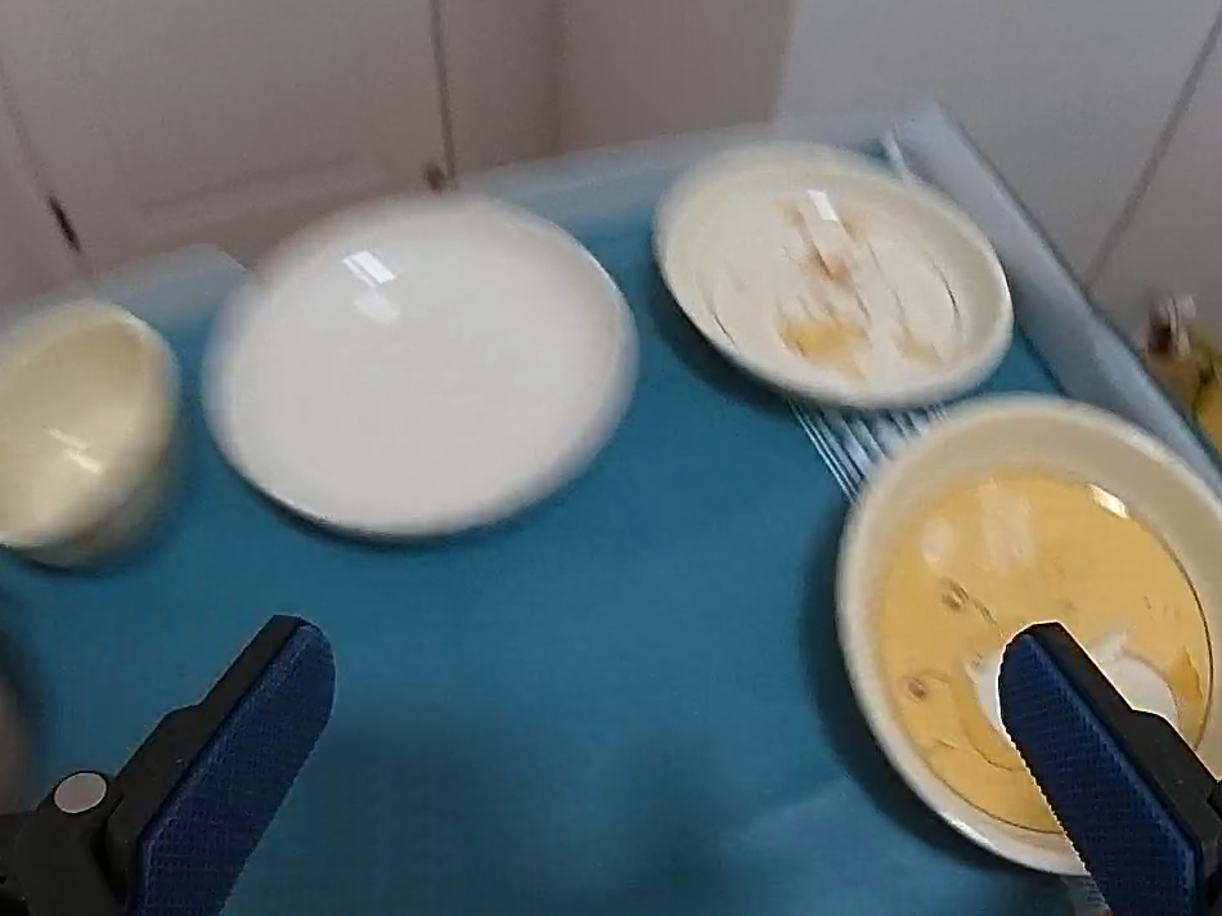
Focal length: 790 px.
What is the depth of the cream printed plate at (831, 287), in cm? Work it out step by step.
Physical size: about 20.3 cm
Edge pixels: (663, 198), (1000, 359)
Apparent size = sqrt((1000 - 663)^2 + (359 - 198)^2) = 373 px
Depth = focal length * physical size / apparent size = 790 * 20.3 / 373 = 43.0 cm
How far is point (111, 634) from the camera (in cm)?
29.2
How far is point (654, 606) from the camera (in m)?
0.33
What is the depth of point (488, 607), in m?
0.33
